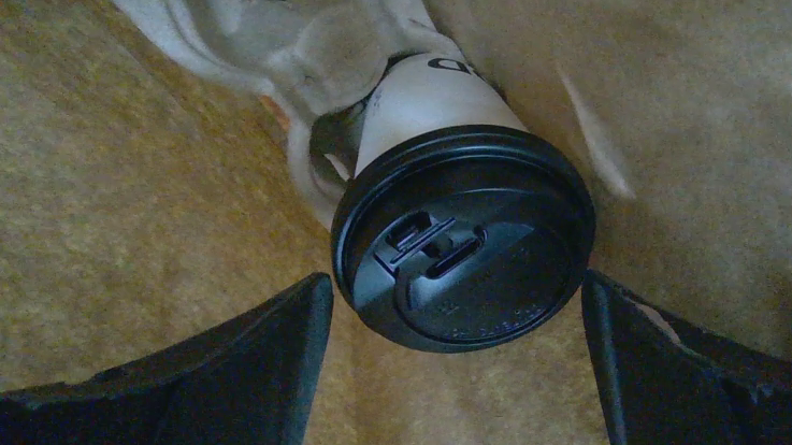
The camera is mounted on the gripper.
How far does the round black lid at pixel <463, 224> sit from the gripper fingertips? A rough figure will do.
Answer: about 2 cm
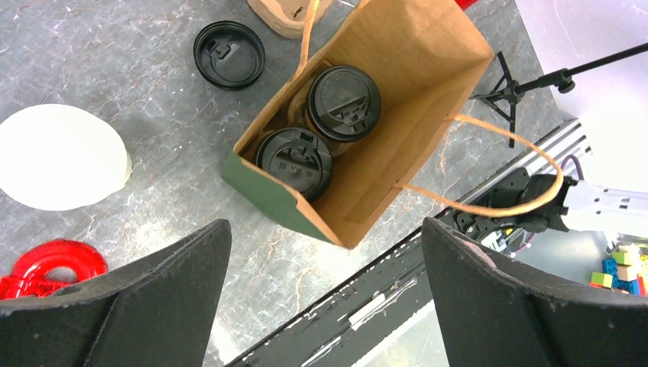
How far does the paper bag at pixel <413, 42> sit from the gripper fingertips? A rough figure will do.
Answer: about 25 cm
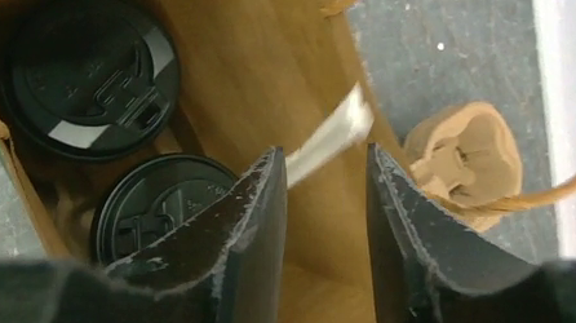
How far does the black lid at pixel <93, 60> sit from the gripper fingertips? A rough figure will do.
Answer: about 18 cm
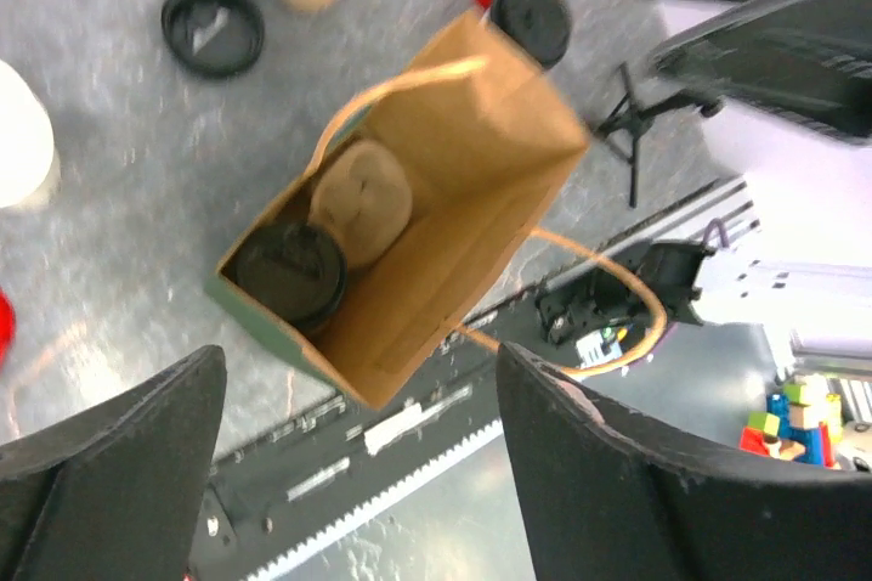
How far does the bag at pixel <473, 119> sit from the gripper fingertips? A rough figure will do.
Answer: about 27 cm
